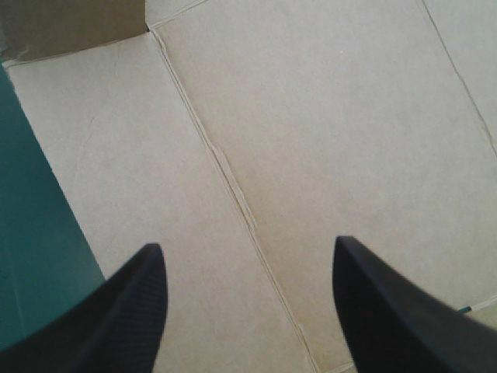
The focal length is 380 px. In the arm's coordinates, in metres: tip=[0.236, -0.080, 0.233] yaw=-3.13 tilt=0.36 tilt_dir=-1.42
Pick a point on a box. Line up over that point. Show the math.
Box: at (234, 187)
Going straight down, the gripper lands at: (259, 207)
Offset right in the image ≈ -0.019 m
Offset up in the image ≈ 0.015 m
Image right, in the arm's axes = (cos(yaw), sin(yaw)) = (cos(-3.13), sin(-3.13)) = (-1.000, -0.012)
Image up, in the arm's axes = (-sin(yaw), cos(yaw)) = (0.012, -1.000)
Move = offset right * image right + offset up * image up = -0.019 * (-1.000, -0.012) + 0.015 * (0.012, -1.000) = (0.019, -0.015) m
New position = tip + move = (0.236, -0.080) + (0.019, -0.015) = (0.255, -0.095) m
Distance to move = sqrt(0.019^2 + (-0.015)^2) = 0.024 m
Lined up to begin with (within 0.02 m)? 0.024 >= 0.02, so no
